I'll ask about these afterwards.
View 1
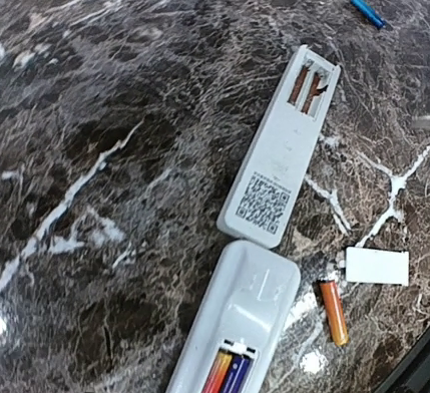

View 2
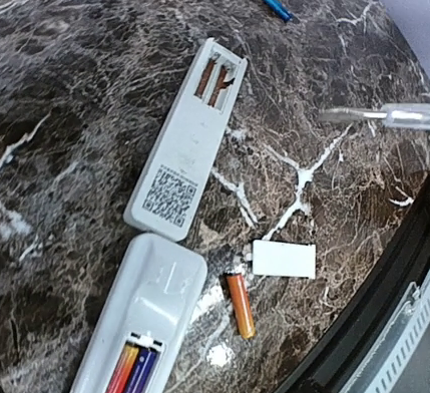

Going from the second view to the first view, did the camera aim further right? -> no
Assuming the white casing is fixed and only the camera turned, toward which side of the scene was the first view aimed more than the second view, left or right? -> left
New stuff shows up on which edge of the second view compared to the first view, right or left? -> right
